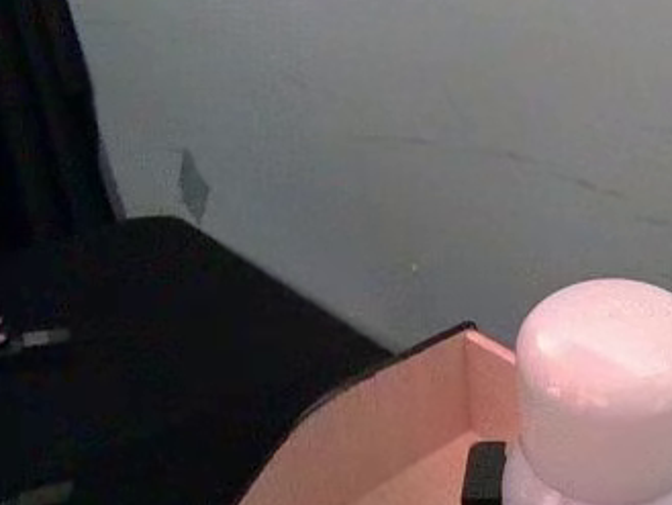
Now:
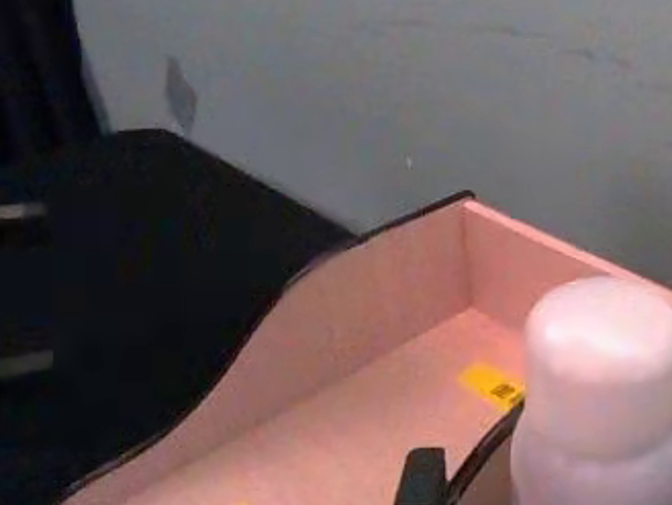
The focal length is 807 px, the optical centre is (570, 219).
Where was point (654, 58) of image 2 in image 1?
[648, 193]
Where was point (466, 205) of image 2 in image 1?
[468, 336]
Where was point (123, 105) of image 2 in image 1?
[137, 190]
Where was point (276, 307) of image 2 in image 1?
[285, 444]
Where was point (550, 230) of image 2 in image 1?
hidden
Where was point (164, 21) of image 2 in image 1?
[180, 116]
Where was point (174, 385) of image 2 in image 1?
[179, 491]
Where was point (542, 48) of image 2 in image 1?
[543, 174]
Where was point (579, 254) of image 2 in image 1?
hidden
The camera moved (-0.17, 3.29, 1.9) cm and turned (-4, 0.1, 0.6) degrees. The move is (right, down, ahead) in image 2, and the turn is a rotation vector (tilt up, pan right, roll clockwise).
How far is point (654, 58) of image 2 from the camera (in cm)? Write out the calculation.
In image 1: (648, 193)
Lens distortion: small
Without the rotation = (648, 193) rotated by (4, -0.1, -0.6) degrees = (646, 136)
Shift in y = 136 - 58 = 78 px
Pixels from centre = 136 - 219 = -83 px
Depth = (focal length * move down - pixels from centre * move ahead) / shift = (807 * 3.29 - (-83) * 1.9) / 78 = (2655.03 - (-157.7)) / 78 = 2812.73 / 78 = 36.1 cm
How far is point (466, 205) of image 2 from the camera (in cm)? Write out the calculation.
In image 1: (468, 336)
Lens distortion: small
Without the rotation = (468, 336) rotated by (4, -0.1, -0.6) degrees = (468, 280)
Shift in y = 280 - 205 = 75 px
Pixels from centre = 280 - 219 = 61 px
Depth = (focal length * move down - pixels from centre * move ahead) / shift = (807 * 3.29 - 61 * 1.9) / 75 = (2655.03 - 115.9) / 75 = 2539.13 / 75 = 33.9 cm
